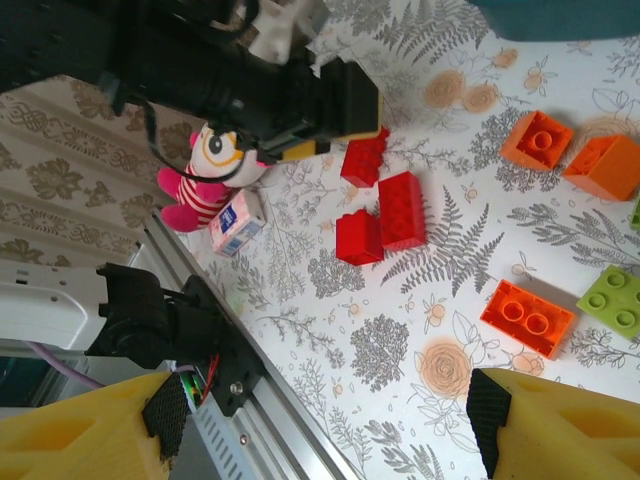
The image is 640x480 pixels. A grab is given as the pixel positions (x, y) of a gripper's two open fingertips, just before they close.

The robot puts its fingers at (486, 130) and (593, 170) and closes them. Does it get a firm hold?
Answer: No

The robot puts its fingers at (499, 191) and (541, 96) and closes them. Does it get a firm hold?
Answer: Yes

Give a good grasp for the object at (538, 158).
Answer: [[516, 178], [555, 113]]

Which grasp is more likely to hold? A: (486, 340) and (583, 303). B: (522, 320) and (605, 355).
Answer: A

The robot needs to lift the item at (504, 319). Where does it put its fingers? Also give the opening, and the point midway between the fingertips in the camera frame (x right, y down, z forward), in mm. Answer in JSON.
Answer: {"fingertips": [[510, 355], [551, 285]], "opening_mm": 54, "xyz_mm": [139, 54, 259]}

